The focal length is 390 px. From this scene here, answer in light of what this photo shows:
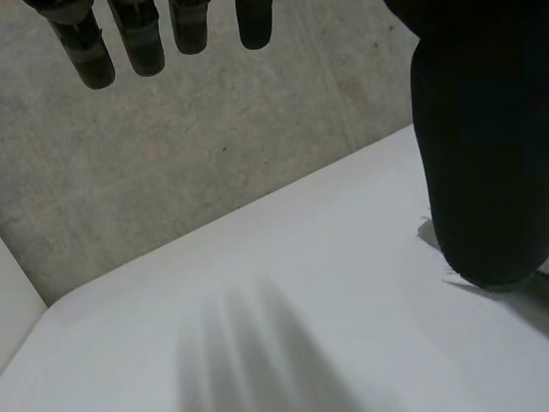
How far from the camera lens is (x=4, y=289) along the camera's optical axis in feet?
1.70

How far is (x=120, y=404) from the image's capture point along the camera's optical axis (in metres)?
0.29

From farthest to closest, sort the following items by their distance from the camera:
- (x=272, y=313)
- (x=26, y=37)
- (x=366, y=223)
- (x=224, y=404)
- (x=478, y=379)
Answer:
1. (x=26, y=37)
2. (x=366, y=223)
3. (x=272, y=313)
4. (x=224, y=404)
5. (x=478, y=379)

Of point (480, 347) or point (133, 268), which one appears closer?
point (480, 347)

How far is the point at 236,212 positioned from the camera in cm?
64.3

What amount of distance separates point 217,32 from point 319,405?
547mm

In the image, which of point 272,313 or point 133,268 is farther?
point 133,268

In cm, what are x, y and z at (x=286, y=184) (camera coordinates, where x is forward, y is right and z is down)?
(67.0, 2.1, -3.8)

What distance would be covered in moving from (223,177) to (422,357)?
0.47m

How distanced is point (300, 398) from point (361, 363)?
4.1cm

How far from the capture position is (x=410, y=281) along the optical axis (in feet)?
0.94

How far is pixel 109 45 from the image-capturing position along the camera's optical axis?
56.3cm

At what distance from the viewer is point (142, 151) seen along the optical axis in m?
0.60

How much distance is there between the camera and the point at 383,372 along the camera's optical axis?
0.725 ft

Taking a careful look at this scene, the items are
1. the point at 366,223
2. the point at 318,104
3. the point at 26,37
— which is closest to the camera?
the point at 366,223

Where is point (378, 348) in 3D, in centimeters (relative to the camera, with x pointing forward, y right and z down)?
(23.9, 6.3, 8.6)

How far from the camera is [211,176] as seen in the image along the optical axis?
639 mm

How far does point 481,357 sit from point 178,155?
51.5cm

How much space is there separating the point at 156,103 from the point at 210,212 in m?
0.19

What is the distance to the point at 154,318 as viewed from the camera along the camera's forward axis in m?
0.40

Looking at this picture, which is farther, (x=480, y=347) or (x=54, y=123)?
(x=54, y=123)

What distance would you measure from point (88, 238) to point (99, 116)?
7.55 inches

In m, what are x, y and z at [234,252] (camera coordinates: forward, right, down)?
(0.482, -0.050, 0.057)
